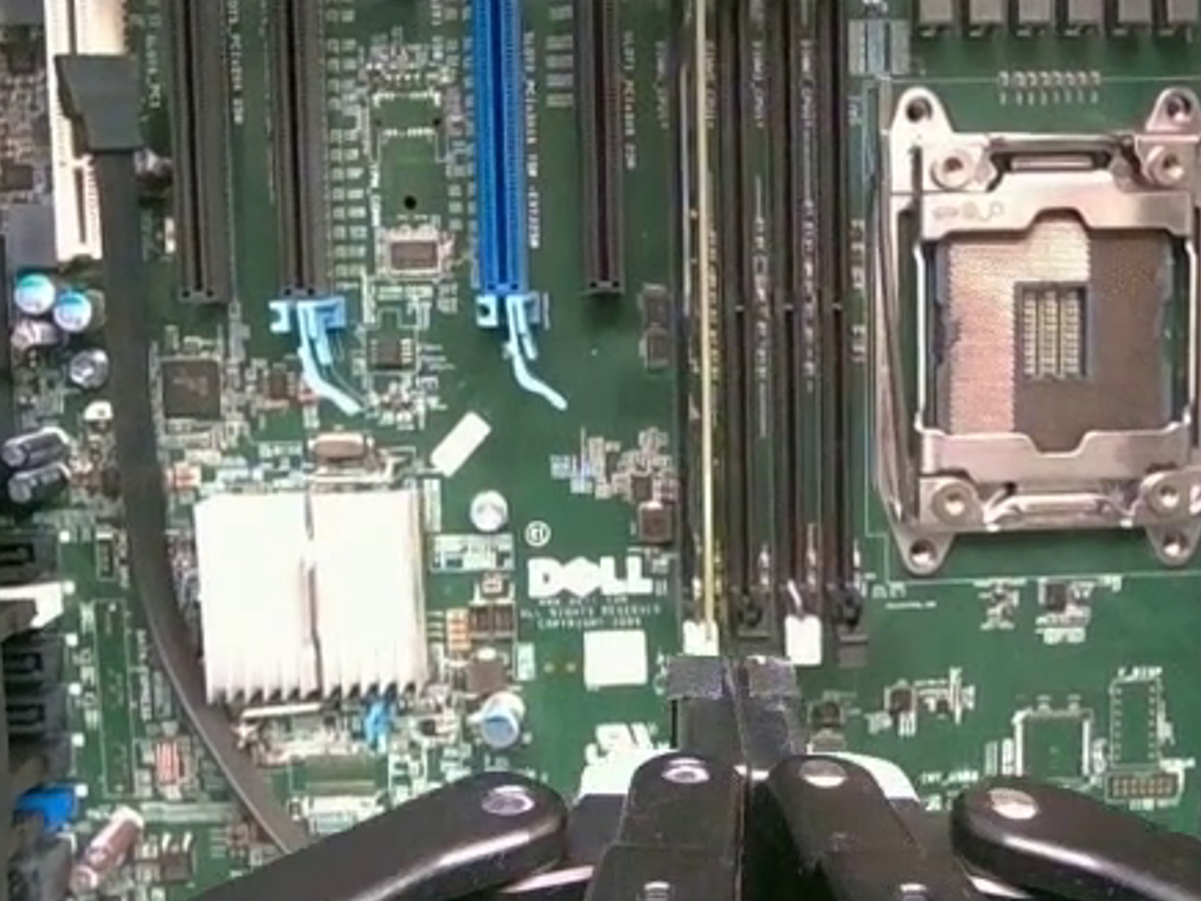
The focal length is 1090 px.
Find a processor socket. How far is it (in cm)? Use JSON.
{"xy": [1050, 265], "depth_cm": 22.9}
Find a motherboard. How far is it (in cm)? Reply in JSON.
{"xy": [836, 97], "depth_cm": 22.6}
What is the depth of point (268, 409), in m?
0.23
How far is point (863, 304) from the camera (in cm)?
23.0
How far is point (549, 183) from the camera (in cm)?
22.7
